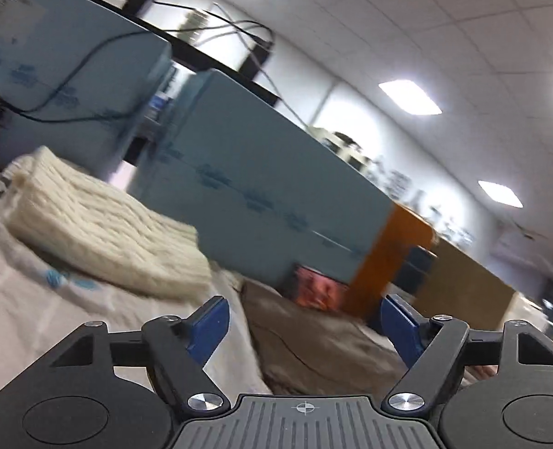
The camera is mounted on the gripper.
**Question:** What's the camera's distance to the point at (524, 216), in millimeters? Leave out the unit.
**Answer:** 4571

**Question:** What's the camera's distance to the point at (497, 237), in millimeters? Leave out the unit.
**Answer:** 5148

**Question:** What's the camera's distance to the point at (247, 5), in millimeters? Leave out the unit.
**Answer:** 3409

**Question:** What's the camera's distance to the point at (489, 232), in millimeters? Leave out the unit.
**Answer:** 5169

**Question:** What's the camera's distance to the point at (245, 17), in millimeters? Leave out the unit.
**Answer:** 3615

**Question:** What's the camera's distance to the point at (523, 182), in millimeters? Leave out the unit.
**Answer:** 3879

